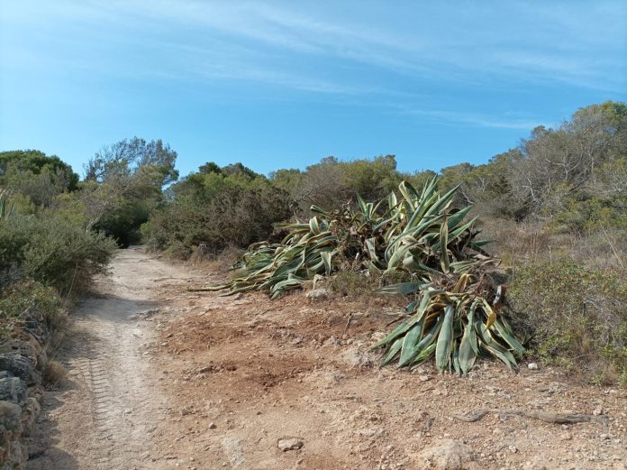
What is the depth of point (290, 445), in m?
3.600
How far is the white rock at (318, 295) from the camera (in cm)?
708.2
